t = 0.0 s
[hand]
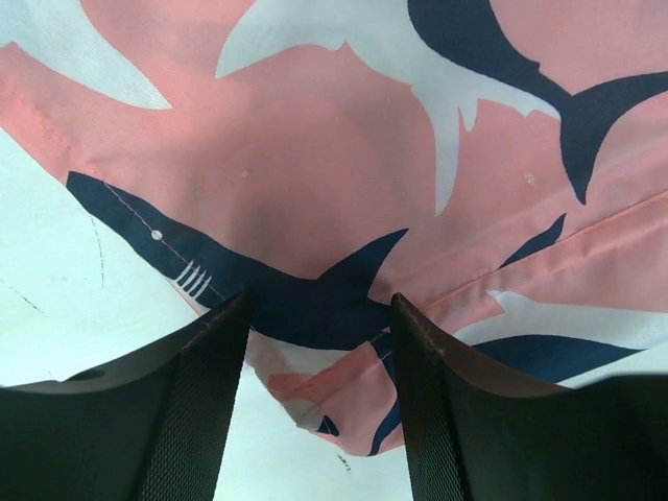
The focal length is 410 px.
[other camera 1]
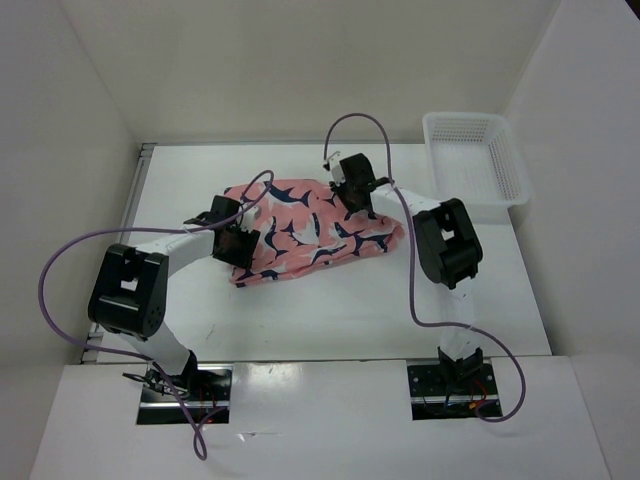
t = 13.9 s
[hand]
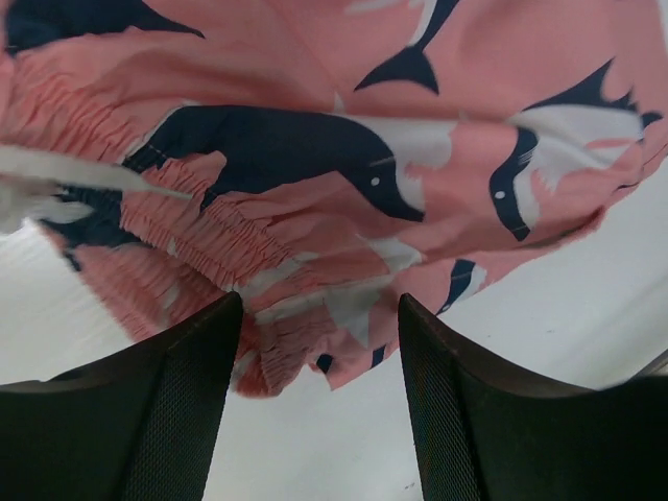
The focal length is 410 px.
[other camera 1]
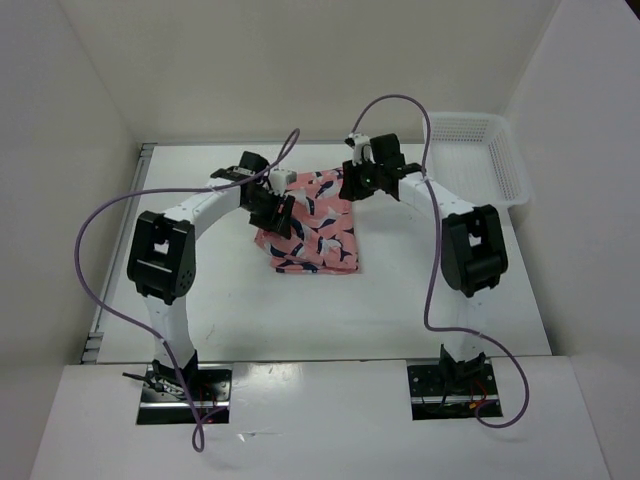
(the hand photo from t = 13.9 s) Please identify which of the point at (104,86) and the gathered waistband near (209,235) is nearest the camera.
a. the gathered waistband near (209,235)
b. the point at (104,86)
b.

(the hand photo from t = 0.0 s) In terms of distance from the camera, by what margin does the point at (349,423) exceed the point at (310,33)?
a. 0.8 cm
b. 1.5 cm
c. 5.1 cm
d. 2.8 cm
c.

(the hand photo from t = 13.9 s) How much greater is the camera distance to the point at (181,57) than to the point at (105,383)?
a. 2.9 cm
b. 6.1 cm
b.

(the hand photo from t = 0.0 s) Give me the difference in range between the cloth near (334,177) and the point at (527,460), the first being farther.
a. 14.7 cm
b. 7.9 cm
b.

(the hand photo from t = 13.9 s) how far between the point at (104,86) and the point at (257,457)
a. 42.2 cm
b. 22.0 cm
b.

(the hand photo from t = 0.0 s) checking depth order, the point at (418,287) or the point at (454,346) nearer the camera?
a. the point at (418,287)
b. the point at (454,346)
b.

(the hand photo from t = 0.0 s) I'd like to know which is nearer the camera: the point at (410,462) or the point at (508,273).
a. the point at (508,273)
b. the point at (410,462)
b.

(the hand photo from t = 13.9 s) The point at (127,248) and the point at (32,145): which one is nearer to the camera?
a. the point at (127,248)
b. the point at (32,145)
b.

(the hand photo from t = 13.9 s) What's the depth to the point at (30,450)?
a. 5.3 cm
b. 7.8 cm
a.

